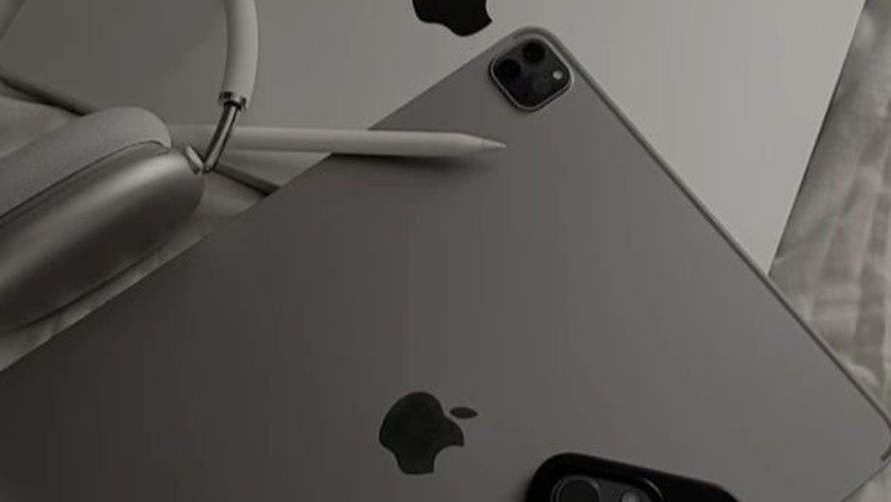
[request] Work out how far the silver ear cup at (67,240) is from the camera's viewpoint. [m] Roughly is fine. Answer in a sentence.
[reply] It's 0.76 metres away.
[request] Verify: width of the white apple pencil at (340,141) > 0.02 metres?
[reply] No.
